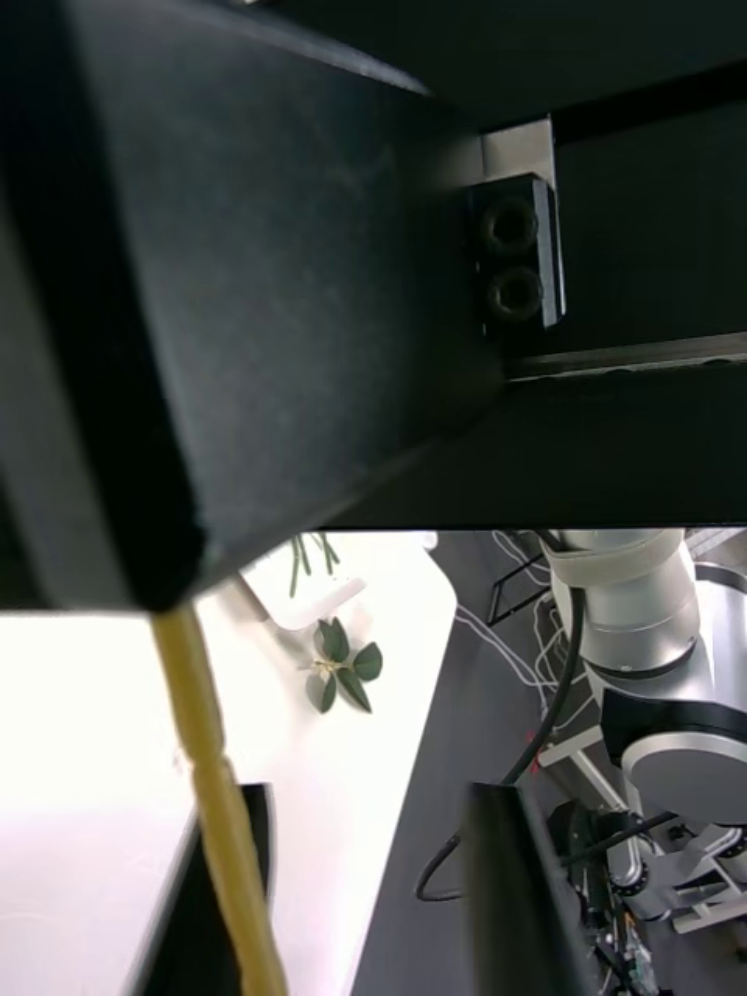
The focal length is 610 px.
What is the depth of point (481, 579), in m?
3.436
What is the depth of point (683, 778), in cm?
37.5
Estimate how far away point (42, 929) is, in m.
0.321
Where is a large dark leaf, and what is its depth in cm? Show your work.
Position in the image: (369, 662)
Edges: (368, 645), (368, 680)
Size in pixels = 680 - 645 = 35 px
Real size: about 4.1 cm
Depth = focal length * real size / size in pixels = 610 * 4.1 / 35 = 71.5 cm
